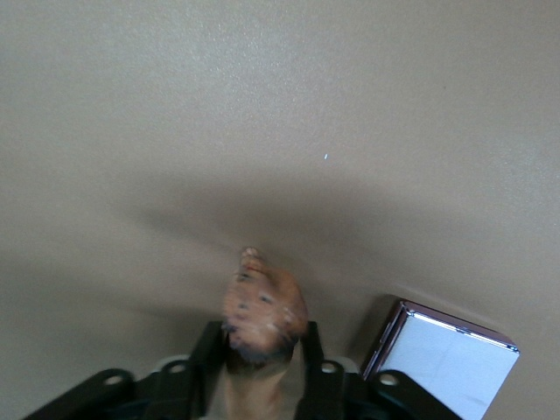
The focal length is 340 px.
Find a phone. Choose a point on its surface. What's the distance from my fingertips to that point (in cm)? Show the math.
Where the fingertips would meet: at (261, 342), depth ≈ 16.4 cm
Phone: at (461, 360), depth ≈ 19.0 cm
Ahead = object depth - fingertip depth = 19.0 - 16.4 = 2.6 cm
Right of the fingertips ≈ 11.1 cm
Down from the fingertips ≈ 2.1 cm
Total distance = sqrt(ahead^2 + right^2 + down^2) = sqrt(2.6^2 + 11.1^2 + 2.1^2) = 11.6 cm
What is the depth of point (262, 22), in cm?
16.1
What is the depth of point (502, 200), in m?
0.184
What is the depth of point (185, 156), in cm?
17.4
